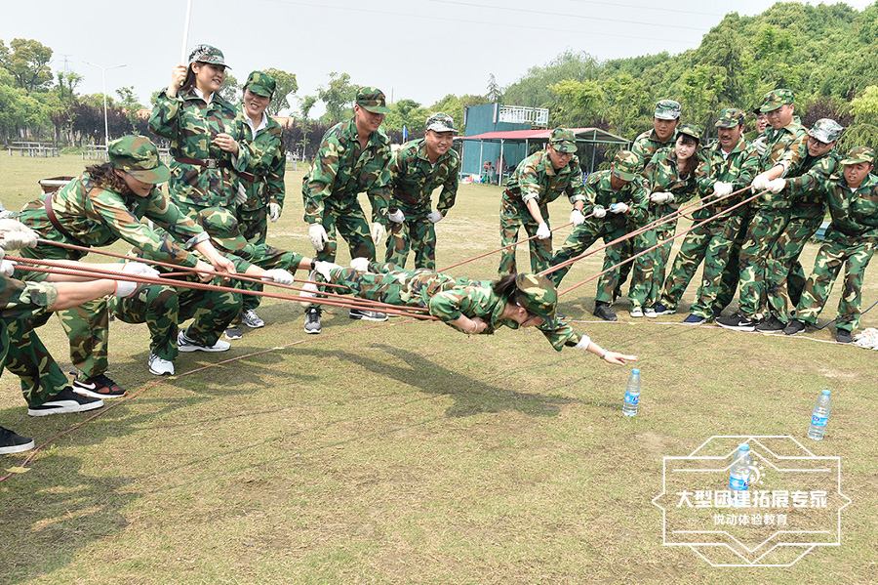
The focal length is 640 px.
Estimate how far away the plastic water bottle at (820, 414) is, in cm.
463.7
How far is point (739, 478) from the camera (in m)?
3.863
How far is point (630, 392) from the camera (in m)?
4.887
